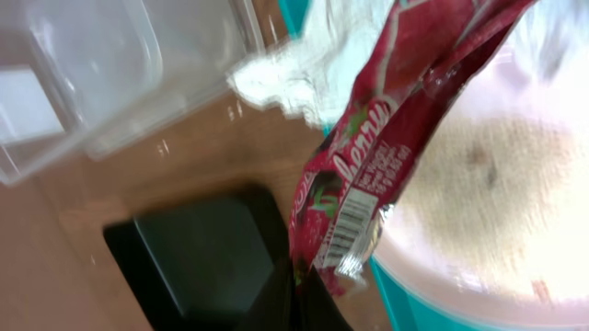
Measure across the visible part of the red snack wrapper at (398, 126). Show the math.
Physical size ≈ 3.1 cm
Opposite edges: (351, 94), (425, 144)
Size in the image = √((425 − 351)² + (144 − 94)²) = 89 px
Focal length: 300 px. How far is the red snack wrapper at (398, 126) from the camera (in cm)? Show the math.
Depth = focal length × physical size ÷ size in the image = 300 × 3.1 ÷ 89 = 10.4 cm
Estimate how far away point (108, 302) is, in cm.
56.8
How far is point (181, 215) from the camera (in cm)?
36.7
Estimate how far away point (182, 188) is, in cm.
35.1
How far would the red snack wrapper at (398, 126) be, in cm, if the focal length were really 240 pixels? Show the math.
Depth = focal length × physical size ÷ size in the image = 240 × 3.1 ÷ 89 = 8.4 cm
